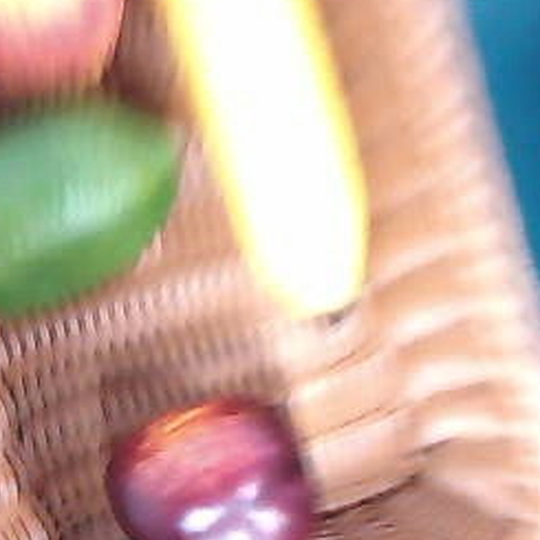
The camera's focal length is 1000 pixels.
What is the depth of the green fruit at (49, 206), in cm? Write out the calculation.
Physical size ≈ 5.6 cm
Edges: (21, 120), (79, 294)
Size in the image = √((79 - 21)² + (294 - 120)²) = 183 px
Depth = focal length × physical size / size in the image = 1000 × 5.6 / 183 = 30.6 cm
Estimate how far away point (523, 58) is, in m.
0.349
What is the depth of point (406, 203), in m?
0.312
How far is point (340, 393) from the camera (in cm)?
34.9
